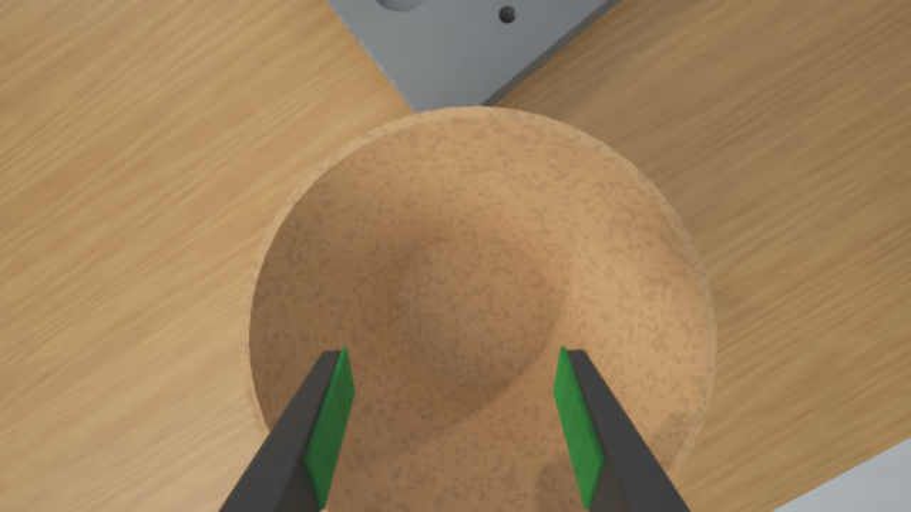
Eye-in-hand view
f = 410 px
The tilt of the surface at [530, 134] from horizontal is 71°.
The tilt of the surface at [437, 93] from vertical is 90°.
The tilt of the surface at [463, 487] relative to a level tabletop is 63°.
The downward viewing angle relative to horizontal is 86°.
